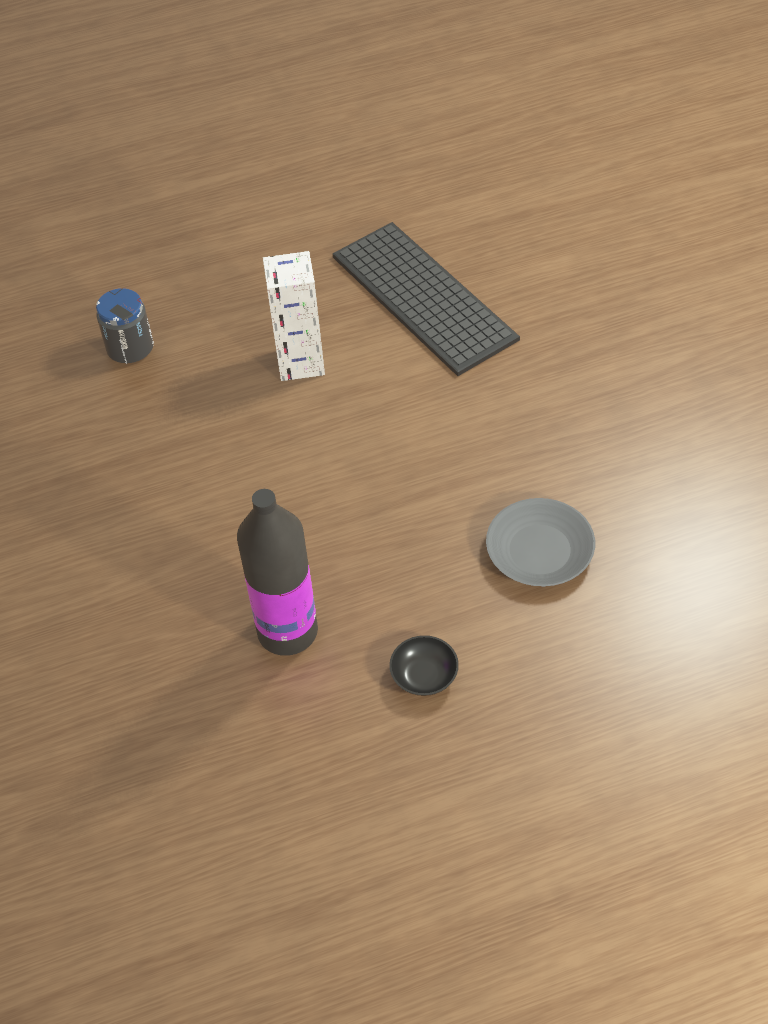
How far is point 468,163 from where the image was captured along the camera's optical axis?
8.803 feet

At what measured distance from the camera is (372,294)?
2.482 metres

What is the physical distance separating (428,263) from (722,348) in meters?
0.520

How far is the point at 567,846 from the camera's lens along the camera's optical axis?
6.130 ft

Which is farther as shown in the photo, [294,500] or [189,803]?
[294,500]

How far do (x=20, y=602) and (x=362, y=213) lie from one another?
96.2 centimetres

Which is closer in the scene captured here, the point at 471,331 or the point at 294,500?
the point at 294,500

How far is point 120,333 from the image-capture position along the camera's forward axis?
2.352m

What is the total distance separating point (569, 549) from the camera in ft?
7.035

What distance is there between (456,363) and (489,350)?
61mm

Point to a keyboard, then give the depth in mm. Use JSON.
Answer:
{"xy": [426, 298], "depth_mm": 2453}

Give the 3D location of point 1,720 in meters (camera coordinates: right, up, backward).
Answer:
(-0.532, -0.290, -2.017)

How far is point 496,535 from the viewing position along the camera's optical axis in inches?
84.64

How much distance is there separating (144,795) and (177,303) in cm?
92.6

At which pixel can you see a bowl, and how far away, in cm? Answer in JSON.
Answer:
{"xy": [424, 665], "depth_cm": 203.6}

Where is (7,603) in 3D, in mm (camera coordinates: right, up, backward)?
(-555, -135, -2135)

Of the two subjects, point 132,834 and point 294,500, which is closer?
point 132,834

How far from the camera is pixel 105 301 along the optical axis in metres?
2.357

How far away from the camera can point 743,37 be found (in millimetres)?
2875
